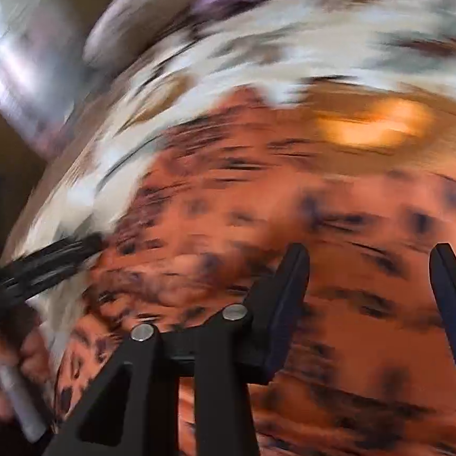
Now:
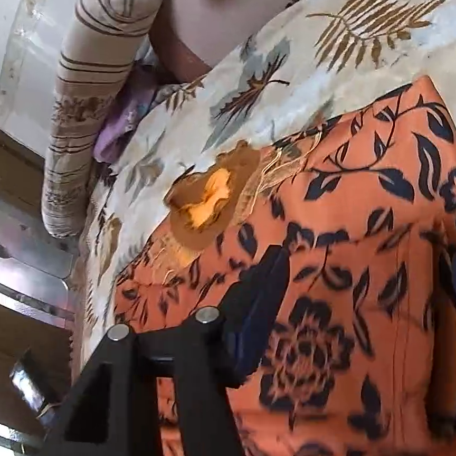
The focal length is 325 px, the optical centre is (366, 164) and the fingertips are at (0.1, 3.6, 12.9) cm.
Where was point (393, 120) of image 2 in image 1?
out of view
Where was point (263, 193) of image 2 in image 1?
out of view
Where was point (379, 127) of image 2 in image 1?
out of view
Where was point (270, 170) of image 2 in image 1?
out of view
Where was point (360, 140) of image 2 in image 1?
out of view
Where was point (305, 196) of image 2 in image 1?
out of view
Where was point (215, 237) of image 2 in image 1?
[384, 170]
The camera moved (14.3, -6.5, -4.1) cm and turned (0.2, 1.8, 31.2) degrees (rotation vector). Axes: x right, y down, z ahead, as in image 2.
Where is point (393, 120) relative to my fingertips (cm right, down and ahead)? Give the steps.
Match in image 1: out of view, so can't triangulate
Estimated depth ≈ 22.0 cm
Right of the camera = (x - centre x) · depth / focal length = (393 - 366) · 22.0 / 325 = 1.8 cm
Down from the camera = (y - centre y) · depth / focal length = (120 - 164) · 22.0 / 325 = -3.0 cm
From the fingertips = (right, down, depth) - fingertips = (1.8, -3.0, 22.0) - (0.1, 3.6, 12.9) = (1.7, -6.6, 9.1) cm
Would closing now pinch that exact spot? no
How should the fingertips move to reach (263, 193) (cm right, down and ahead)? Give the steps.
Match in image 1: out of view, so can't triangulate
Estimated depth ≈ 25.6 cm
Right of the camera ≈ -8.5 cm
Down from the camera ≈ 2.4 cm
From the fingertips = (right, down, depth) - fingertips = (-8.5, 2.4, 25.6) - (0.1, 3.6, 12.9) = (-8.6, -1.2, 12.7) cm
Would closing now pinch that exact spot? no
